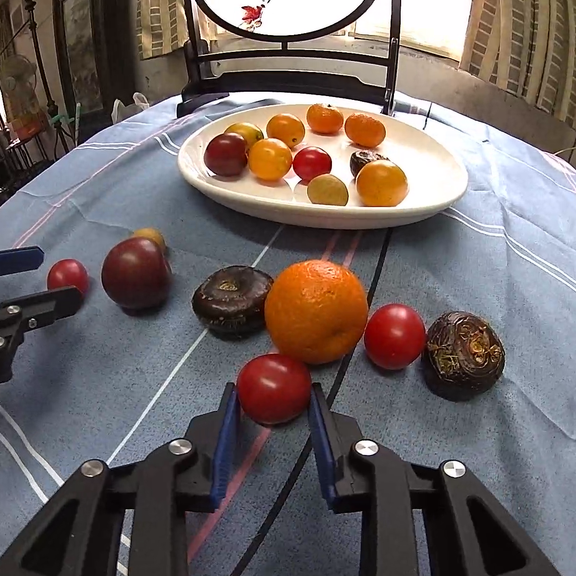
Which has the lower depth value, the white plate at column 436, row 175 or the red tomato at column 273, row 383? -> The red tomato is closer to the camera.
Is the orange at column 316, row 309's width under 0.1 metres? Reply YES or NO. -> YES
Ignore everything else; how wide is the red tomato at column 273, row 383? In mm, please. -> Just about 29 millimetres.
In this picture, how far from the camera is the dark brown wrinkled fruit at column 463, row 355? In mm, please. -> It's roughly 111 millimetres from the lens.
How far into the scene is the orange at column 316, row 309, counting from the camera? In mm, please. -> That's 113 millimetres.
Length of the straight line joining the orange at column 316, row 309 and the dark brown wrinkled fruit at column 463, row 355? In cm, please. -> Straight line: 7.0 centimetres.
